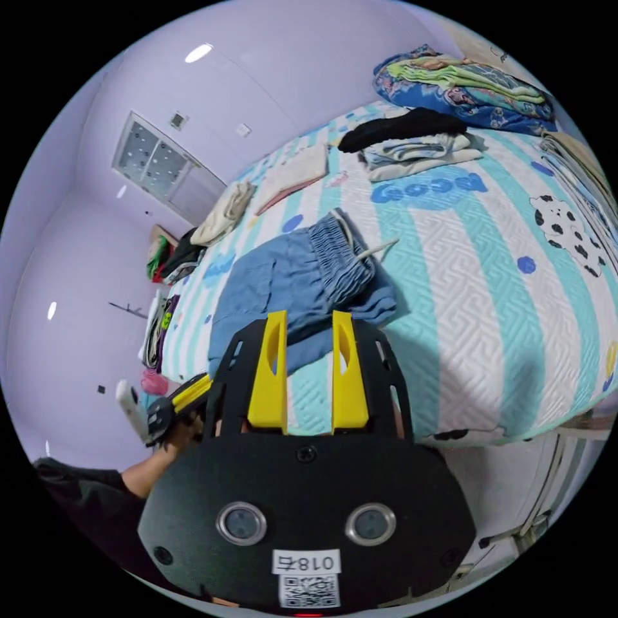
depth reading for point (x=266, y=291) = 0.28 m
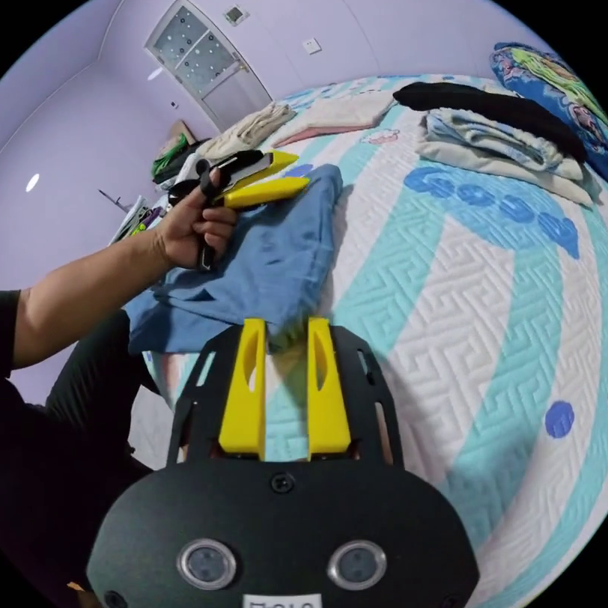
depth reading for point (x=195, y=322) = 0.21 m
